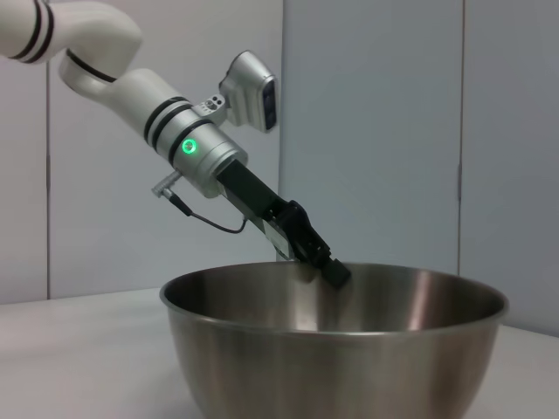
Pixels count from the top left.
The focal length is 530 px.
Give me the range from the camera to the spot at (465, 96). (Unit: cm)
Depth: 70.9 centimetres.
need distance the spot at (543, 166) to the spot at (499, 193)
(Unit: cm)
Just about 6.4 centimetres.
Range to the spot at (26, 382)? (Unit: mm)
I'd say 439 millimetres.
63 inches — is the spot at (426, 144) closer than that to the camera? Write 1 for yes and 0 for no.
1
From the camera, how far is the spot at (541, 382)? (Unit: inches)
18.5 inches.
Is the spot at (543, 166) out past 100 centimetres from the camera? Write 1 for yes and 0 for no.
0
